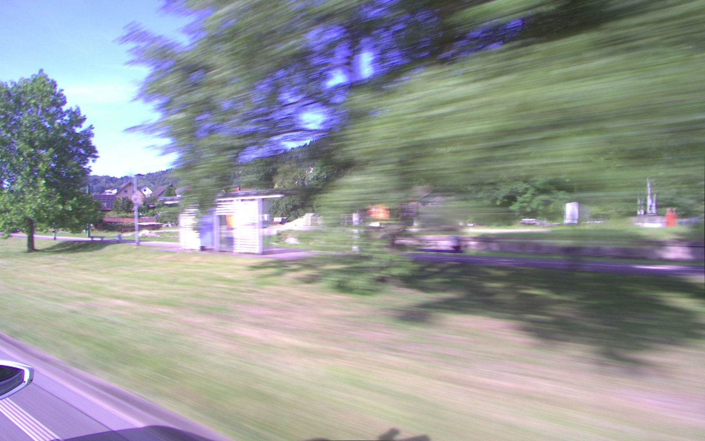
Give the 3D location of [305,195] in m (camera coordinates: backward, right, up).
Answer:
(-11.43, -1.51, 0.98)

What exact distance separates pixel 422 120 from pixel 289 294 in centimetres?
610

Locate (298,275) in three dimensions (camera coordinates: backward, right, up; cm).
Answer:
(-1129, -170, -144)

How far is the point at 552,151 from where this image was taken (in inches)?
90.1

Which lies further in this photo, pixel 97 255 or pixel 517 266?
pixel 97 255

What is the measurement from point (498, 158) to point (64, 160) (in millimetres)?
31054

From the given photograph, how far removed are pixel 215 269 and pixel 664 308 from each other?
12.8m

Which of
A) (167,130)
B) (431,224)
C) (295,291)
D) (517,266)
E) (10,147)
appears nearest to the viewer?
(167,130)

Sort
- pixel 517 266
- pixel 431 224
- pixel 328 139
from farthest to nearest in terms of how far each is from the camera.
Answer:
1. pixel 431 224
2. pixel 517 266
3. pixel 328 139

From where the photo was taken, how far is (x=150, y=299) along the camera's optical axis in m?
7.69

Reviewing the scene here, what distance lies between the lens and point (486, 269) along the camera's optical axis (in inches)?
442

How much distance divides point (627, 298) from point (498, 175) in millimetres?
7475

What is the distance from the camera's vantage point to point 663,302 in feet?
25.0

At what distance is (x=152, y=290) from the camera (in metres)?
9.16

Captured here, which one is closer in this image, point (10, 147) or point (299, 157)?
point (299, 157)

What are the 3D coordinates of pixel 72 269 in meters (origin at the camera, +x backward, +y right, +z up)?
(-13.82, -10.73, -1.56)

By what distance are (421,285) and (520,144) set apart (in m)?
7.14

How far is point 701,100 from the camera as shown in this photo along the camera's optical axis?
2131 millimetres

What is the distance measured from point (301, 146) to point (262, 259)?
5.96 metres

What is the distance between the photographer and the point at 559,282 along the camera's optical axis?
31.2 feet

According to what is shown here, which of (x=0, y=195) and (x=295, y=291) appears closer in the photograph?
(x=295, y=291)

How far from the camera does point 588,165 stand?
213 cm

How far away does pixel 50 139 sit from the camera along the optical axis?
2355 cm
